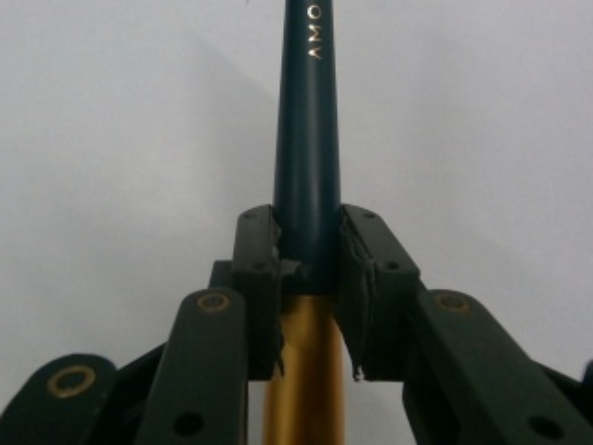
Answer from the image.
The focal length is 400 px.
Prompt: point 378,375 or point 8,228 nearer to camera
Response: Point 378,375 is nearer.

Prompt: From where this photo was taken, how far away is point 391,156?
Response: 0.165m.

Prompt: what's the real distance point 391,156 to point 584,67
Response: About 0.087m apart.

Prompt: Less than 0.3m from the camera: is that where point 584,67 is?
Response: Yes.

Prompt: Of point 453,156 and point 13,423, which lies nearer to the camera?
Response: Going with point 13,423.

Prompt: Is distance camera to point 26,71 smaller than 0.3m?
Response: Yes.

Prompt: How far would I have to move to get from point 378,375 to point 13,423 in a straight line?
Response: About 0.058m, straight-line.

